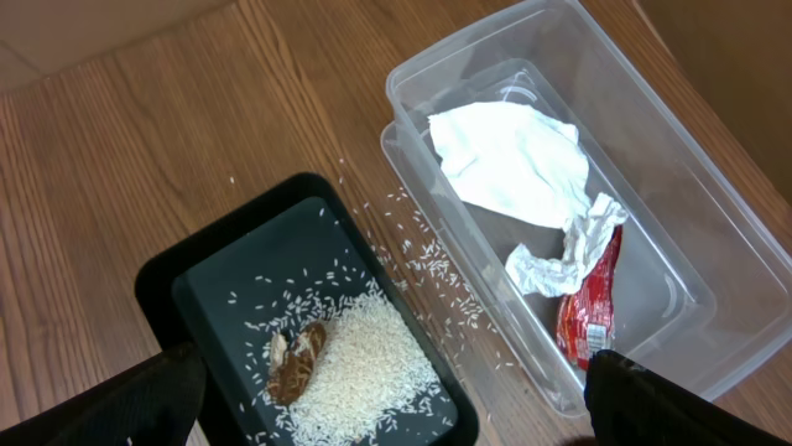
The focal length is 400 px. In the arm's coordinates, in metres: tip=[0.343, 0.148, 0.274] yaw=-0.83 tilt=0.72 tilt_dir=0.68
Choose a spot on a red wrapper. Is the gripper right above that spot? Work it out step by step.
Red wrapper: at (584, 330)
Where the gripper would land: (378, 341)
Error right in the picture ≈ 0.183 m
Error up in the picture ≈ 0.012 m
Picture right, in the arm's axes = (cos(yaw), sin(yaw)) = (cos(-0.83), sin(-0.83)) = (0.675, -0.738)
Picture up, in the arm's axes = (-sin(yaw), cos(yaw)) = (0.738, 0.675)
Move = error right × picture right + error up × picture up = 0.183 × (0.675, -0.738) + 0.012 × (0.738, 0.675) = (0.132, -0.127) m
New position = tip + move = (0.343, 0.148) + (0.132, -0.127) = (0.475, 0.021) m
Distance to move = √(0.132² + (-0.127)²) = 0.183 m
Lined up (within 0.02 m)? 0.183 ≥ 0.02, so no
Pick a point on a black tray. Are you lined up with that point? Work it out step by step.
Black tray: at (265, 253)
Where the gripper would land: (378, 341)
Error right in the picture ≈ -0.110 m
Error up in the picture ≈ 0.079 m
Picture right, in the arm's axes = (cos(yaw), sin(yaw)) = (cos(-0.83), sin(-0.83)) = (0.675, -0.738)
Picture up, in the arm's axes = (-sin(yaw), cos(yaw)) = (0.738, 0.675)
Move = error right × picture right + error up × picture up = -0.110 × (0.675, -0.738) + 0.079 × (0.738, 0.675) = (-0.016, 0.135) m
New position = tip + move = (0.343, 0.148) + (-0.016, 0.135) = (0.327, 0.283) m
Distance to move = √((-0.016)² + 0.135²) = 0.136 m
Lined up (within 0.02 m)? 0.136 ≥ 0.02, so no
